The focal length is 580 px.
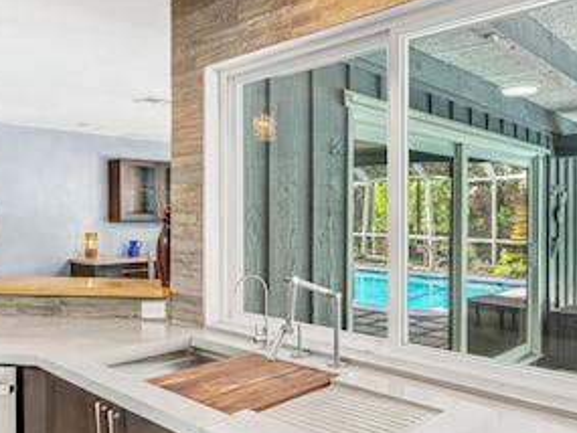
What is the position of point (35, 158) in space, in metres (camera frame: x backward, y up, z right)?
(-6.58, 0.63, -2.74)

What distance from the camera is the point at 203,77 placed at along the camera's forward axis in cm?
255

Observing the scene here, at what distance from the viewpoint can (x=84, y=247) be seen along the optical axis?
22.7 feet

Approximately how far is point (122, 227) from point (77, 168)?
900 mm

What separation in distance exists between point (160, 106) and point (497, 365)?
427 cm

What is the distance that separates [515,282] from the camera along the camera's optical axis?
6.19ft

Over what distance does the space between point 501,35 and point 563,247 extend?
68cm

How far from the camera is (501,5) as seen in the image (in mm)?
1595

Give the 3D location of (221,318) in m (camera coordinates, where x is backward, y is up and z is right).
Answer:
(-2.52, -0.44, -0.28)

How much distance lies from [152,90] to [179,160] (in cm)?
218

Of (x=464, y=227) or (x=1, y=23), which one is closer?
(x=464, y=227)

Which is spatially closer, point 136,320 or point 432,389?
point 432,389

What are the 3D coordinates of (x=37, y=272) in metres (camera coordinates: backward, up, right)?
(-6.63, -0.62, -2.76)

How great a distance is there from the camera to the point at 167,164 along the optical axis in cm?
760

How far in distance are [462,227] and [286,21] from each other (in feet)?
3.22

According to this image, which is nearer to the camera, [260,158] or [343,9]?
[343,9]

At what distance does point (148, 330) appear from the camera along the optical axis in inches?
97.4

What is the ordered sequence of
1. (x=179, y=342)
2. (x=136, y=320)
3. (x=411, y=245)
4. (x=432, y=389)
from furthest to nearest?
1. (x=136, y=320)
2. (x=179, y=342)
3. (x=411, y=245)
4. (x=432, y=389)

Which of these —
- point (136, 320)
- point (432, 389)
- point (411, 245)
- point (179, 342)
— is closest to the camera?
point (432, 389)

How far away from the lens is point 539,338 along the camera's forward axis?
5.59ft

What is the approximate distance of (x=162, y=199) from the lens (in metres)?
7.61

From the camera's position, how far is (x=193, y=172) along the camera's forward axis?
8.49 ft

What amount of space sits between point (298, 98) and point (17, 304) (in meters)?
1.71
